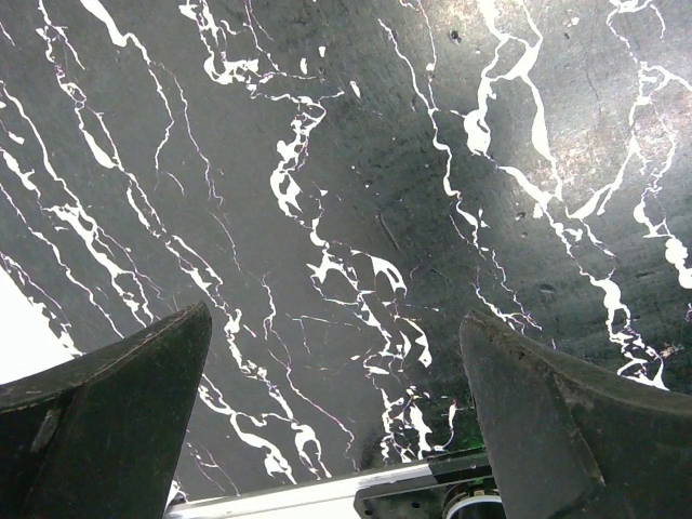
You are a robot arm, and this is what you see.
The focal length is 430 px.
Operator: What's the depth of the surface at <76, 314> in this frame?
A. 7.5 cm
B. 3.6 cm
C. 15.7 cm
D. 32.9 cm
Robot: D
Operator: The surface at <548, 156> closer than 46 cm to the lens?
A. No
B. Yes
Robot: B
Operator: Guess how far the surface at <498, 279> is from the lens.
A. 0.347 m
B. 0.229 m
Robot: B
